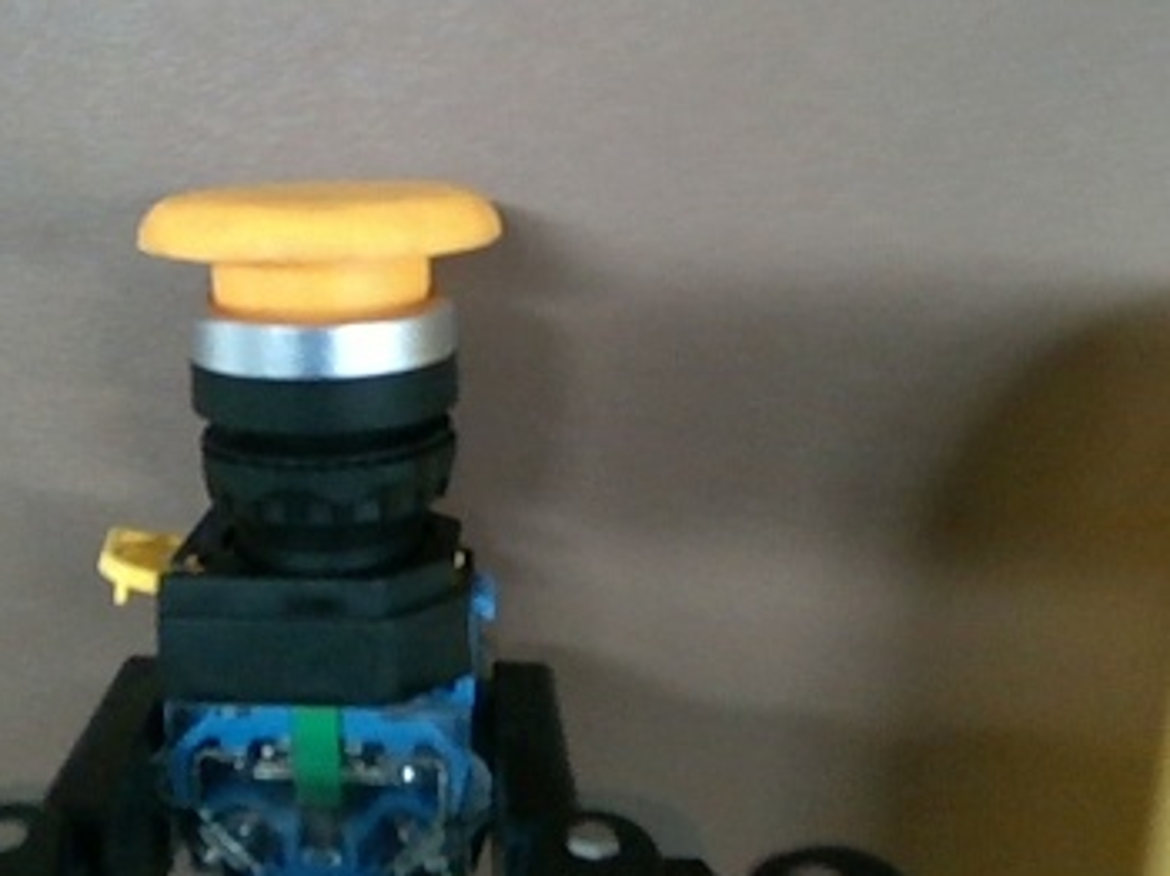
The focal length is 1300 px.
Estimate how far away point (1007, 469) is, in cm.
15.5
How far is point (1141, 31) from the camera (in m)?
0.15
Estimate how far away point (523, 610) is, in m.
0.17
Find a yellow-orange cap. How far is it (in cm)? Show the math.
Position in the image: (312, 249)
Edges: (176, 258), (483, 247)
Span in the image = √((483 − 176)² + (258 − 247)²) = 307 px
True span ≈ 3.3 cm
Distance from the camera = focal length × true span / span in the image = 1300 × 3.3 / 307 = 14.0 cm
